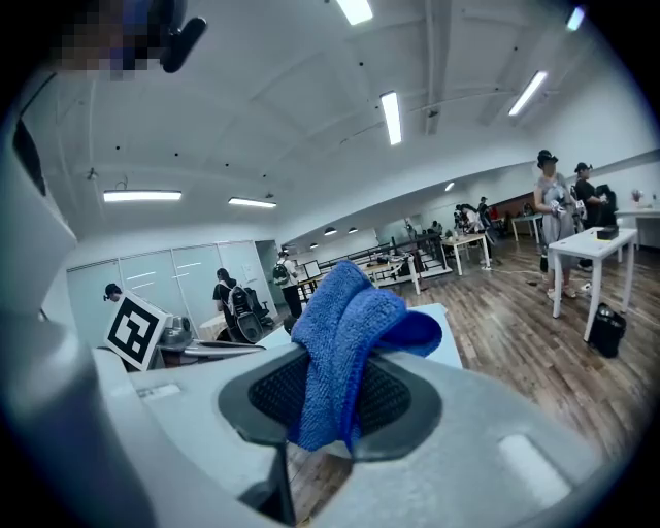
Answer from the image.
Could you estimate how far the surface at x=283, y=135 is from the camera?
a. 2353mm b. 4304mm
a. 2353mm
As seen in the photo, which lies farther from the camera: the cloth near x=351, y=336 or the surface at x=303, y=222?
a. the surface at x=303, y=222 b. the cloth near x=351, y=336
a. the surface at x=303, y=222
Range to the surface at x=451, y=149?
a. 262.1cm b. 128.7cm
a. 262.1cm
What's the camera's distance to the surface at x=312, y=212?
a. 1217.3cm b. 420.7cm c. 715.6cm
b. 420.7cm
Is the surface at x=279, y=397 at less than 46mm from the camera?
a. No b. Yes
a. No
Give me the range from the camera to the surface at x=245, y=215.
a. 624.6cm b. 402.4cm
b. 402.4cm
